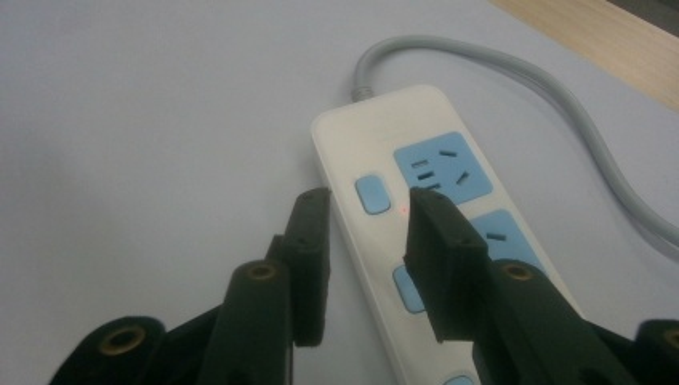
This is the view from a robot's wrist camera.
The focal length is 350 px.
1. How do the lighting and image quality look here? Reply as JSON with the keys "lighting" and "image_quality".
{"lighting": "dim and soft", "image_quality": "slightly hazy and low in contrast"}
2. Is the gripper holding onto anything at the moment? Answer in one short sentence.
No, there is nothing held between its open fingers.
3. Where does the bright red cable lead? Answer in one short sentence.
The cable is actually grey, and it curves from the end of the power strip off the right side of the photo.
4. Say which is more distant from the camera: point (386,231) or point (655,101).
point (655,101)
